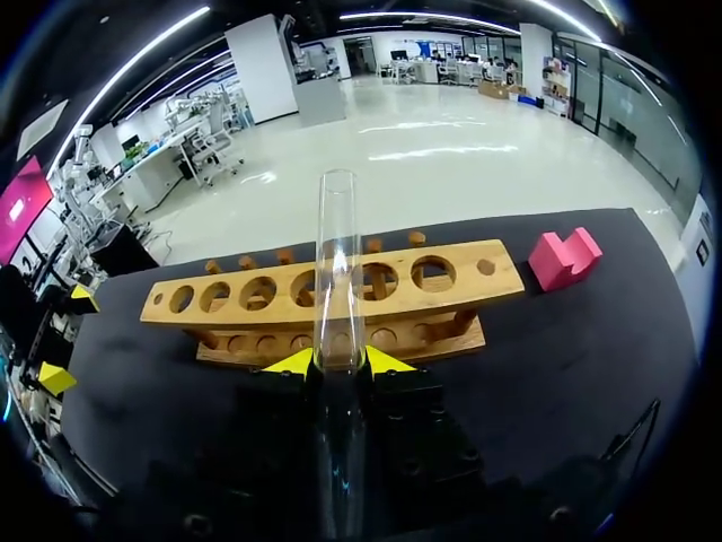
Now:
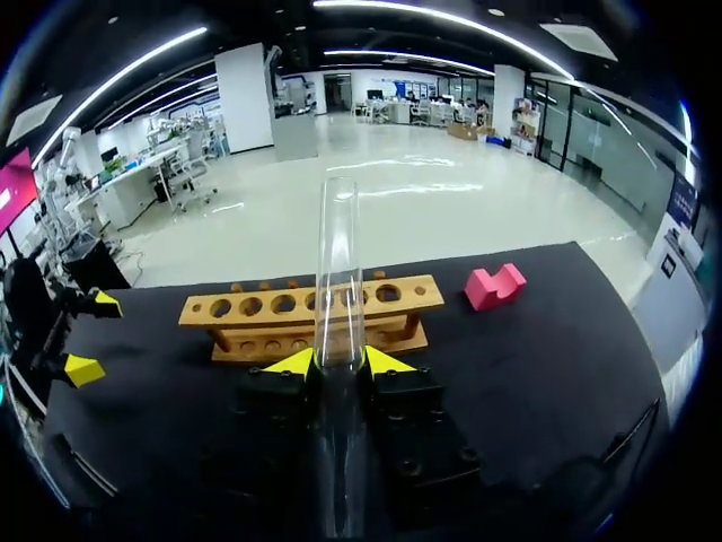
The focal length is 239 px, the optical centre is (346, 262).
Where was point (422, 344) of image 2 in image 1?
[479, 343]
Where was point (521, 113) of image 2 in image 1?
[552, 73]
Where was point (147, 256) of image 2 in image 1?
[175, 235]
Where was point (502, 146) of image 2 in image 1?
[535, 106]
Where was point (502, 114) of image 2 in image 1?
[532, 73]
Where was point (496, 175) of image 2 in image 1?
[532, 136]
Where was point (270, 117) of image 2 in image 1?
[291, 85]
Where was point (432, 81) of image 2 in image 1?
[457, 41]
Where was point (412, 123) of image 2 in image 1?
[440, 82]
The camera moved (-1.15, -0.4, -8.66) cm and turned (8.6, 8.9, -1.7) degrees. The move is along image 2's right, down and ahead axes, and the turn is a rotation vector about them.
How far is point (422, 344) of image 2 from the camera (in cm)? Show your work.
Same point in image 1: (479, 343)
Lens distortion: too large to triangulate
Depth by eye ≈ 23.4 cm
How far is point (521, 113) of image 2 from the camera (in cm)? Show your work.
Same point in image 1: (552, 73)
Lens distortion: too large to triangulate
Depth by eye ≈ 379.9 cm
